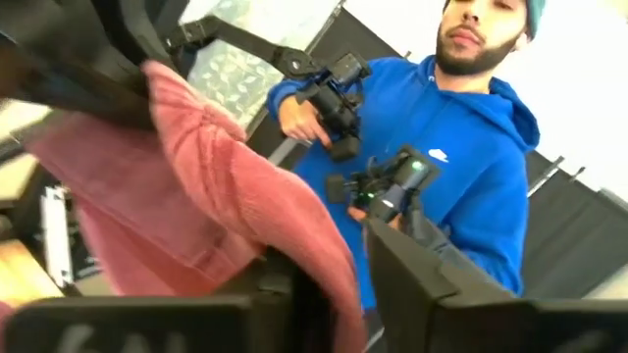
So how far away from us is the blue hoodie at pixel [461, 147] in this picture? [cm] 74.1cm
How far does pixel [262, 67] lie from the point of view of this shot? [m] 2.275m
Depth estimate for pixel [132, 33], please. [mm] 141mm
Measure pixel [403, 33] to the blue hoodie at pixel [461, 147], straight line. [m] 1.751m
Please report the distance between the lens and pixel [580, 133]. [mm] 1894mm
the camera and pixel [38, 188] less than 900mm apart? yep
